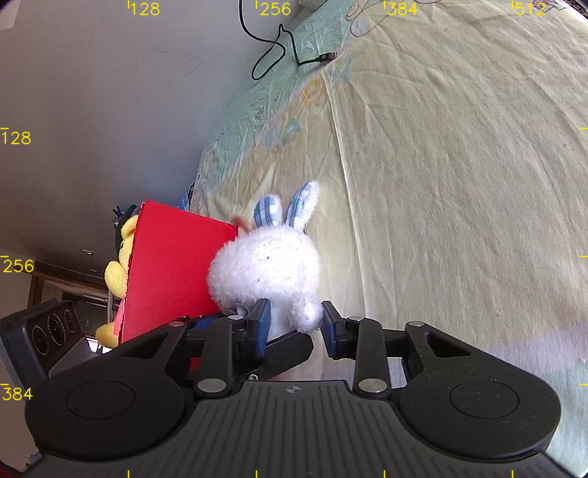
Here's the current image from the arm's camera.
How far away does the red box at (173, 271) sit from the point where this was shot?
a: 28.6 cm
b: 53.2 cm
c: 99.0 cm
a: 28.6 cm
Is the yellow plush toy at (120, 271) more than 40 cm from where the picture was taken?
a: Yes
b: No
b: No
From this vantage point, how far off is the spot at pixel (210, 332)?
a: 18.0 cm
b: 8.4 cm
b: 8.4 cm
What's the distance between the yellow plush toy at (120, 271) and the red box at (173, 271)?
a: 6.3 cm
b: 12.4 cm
a: 6.3 cm
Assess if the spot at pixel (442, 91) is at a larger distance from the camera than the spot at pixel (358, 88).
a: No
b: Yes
a: No
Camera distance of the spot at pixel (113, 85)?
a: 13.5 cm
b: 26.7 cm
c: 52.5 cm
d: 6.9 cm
c: 52.5 cm
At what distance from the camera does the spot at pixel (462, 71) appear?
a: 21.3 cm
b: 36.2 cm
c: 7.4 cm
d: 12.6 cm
d: 12.6 cm
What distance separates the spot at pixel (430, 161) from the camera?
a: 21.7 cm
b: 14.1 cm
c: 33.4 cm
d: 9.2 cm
b: 14.1 cm
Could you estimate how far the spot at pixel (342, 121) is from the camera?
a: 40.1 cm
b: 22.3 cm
b: 22.3 cm
